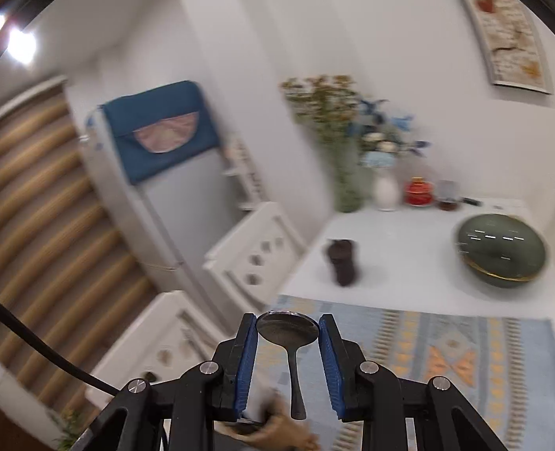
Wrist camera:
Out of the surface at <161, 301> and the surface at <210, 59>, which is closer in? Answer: Between the surface at <210, 59> and the surface at <161, 301>, the nearer to the camera turns out to be the surface at <161, 301>.
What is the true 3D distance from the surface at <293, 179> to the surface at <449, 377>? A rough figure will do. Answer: Straight-line distance, the surface at <293, 179> to the surface at <449, 377>: 30 in.
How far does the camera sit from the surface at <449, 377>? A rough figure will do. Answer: The photo places the surface at <449, 377> at a depth of 10 in.
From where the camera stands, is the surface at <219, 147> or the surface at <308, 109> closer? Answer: Checking the surface at <219, 147> against the surface at <308, 109>, the one with less depth is the surface at <308, 109>.
